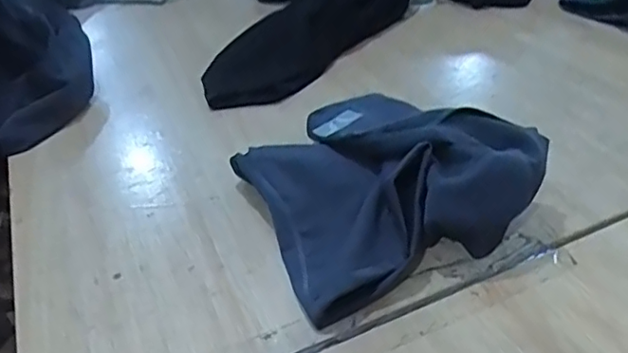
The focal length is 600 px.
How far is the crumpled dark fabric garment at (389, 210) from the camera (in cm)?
59.8
